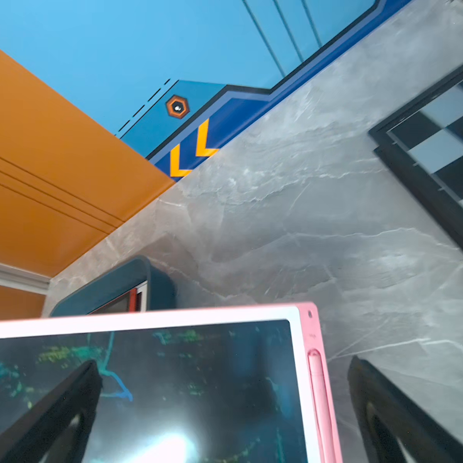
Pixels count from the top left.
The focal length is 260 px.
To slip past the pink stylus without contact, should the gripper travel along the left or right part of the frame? left
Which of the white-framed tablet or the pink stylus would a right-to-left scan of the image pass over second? the white-framed tablet
